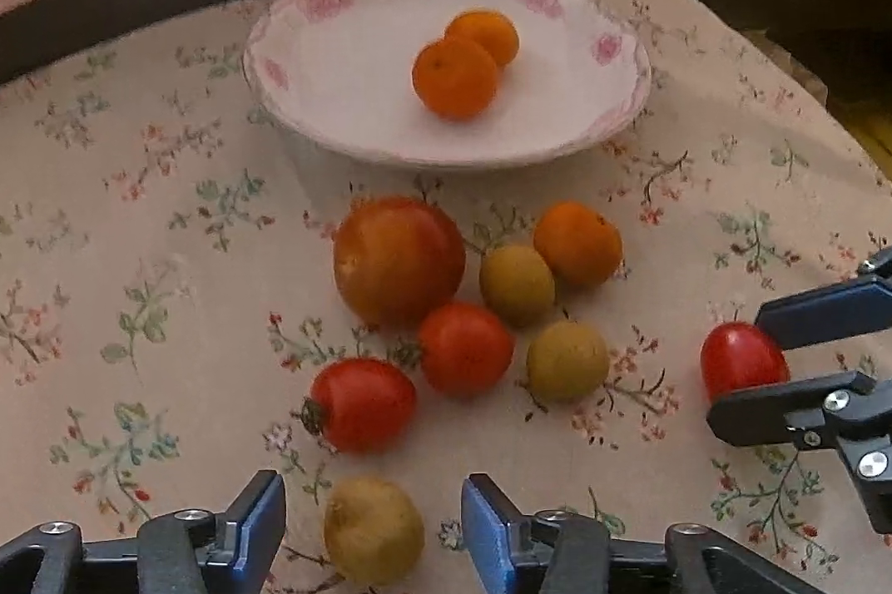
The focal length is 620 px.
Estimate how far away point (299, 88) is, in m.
0.266
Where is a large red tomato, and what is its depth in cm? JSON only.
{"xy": [741, 358], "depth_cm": 17.5}
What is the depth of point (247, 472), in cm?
18.8
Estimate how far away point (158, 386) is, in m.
0.205
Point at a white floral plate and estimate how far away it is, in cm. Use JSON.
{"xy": [329, 54], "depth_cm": 28.4}
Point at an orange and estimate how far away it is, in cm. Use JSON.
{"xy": [579, 245], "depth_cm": 20.2}
